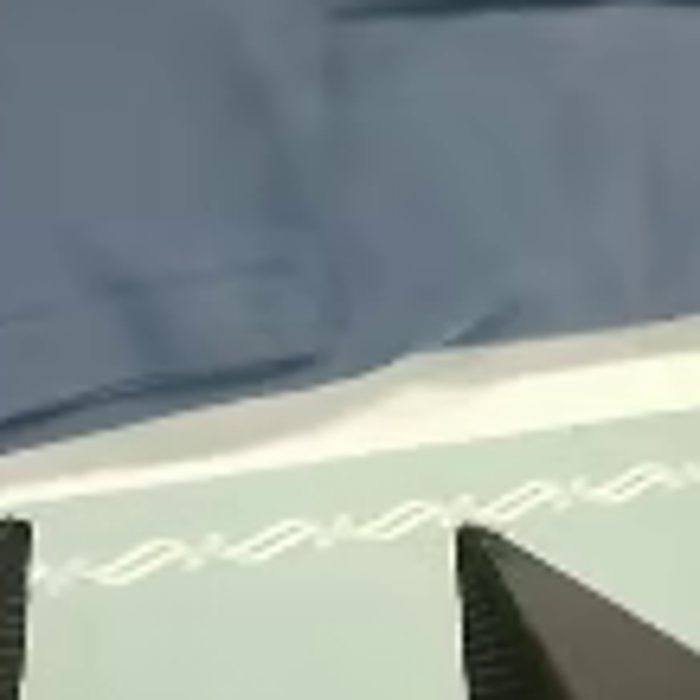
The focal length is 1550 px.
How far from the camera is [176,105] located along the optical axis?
14.64 inches

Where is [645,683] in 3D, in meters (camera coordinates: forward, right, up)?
(0.091, 0.017, -0.019)

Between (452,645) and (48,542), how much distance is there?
114mm

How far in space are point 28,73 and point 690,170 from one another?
18.3 cm

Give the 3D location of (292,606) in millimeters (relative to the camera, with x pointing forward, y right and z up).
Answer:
(394, -15, -66)

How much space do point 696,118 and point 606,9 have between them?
4.0 centimetres

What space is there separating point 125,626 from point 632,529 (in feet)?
0.47

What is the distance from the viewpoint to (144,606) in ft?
1.24

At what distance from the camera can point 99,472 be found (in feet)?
1.22

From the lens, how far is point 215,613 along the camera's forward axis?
38.6 centimetres

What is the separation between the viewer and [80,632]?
373mm

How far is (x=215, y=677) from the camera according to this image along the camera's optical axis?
387mm

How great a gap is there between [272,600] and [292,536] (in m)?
0.02

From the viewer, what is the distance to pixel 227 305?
0.38 metres

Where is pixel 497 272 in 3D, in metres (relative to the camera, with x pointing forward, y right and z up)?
(0.409, 0.039, 0.020)

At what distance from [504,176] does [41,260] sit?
4.89 inches

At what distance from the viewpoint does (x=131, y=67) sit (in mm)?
367

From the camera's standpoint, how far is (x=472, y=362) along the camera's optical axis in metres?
0.41
